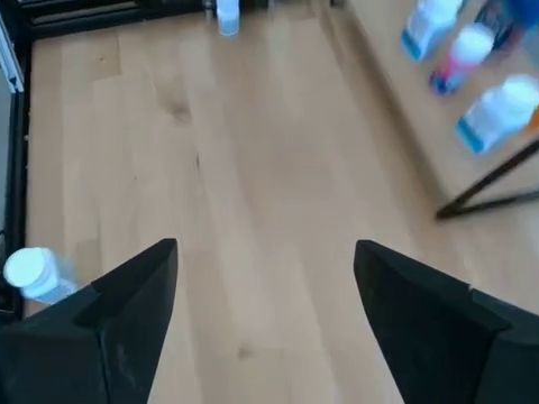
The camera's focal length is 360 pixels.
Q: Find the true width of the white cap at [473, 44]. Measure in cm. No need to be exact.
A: approx. 4 cm
